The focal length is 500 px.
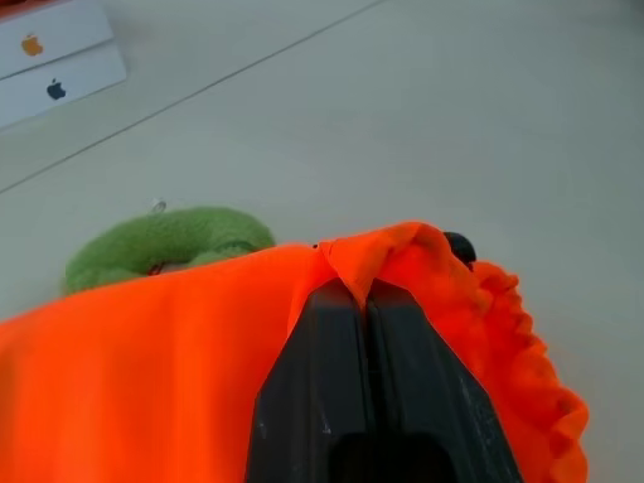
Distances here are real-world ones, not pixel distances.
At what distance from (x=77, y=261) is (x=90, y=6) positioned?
0.608ft

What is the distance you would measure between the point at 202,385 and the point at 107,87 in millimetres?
273

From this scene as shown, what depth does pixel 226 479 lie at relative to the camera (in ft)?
0.289

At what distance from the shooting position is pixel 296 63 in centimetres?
31.8

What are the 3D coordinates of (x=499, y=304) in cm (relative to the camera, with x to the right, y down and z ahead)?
(4.7, 1.7, 13.1)

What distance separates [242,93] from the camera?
295mm

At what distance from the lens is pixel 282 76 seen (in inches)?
12.13

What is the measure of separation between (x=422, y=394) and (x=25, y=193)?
0.242 m

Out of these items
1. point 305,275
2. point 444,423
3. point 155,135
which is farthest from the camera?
point 155,135

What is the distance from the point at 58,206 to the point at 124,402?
154mm

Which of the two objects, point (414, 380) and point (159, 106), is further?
point (159, 106)

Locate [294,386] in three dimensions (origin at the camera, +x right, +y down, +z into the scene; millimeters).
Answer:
(-4, 20, 67)

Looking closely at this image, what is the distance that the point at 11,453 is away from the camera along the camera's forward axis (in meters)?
0.118

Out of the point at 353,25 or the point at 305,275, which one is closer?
the point at 305,275

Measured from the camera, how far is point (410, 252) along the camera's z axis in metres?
0.103

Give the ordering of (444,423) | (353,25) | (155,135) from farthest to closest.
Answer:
(353,25)
(155,135)
(444,423)

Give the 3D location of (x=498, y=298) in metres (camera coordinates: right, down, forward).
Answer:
(0.046, 0.015, 0.132)

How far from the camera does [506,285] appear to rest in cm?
13.2

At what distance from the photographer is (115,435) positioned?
0.107 metres

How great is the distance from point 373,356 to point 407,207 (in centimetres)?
14.0

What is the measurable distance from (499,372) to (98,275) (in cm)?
14.0

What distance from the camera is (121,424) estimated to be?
0.354ft

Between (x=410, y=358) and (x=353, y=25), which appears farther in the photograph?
(x=353, y=25)
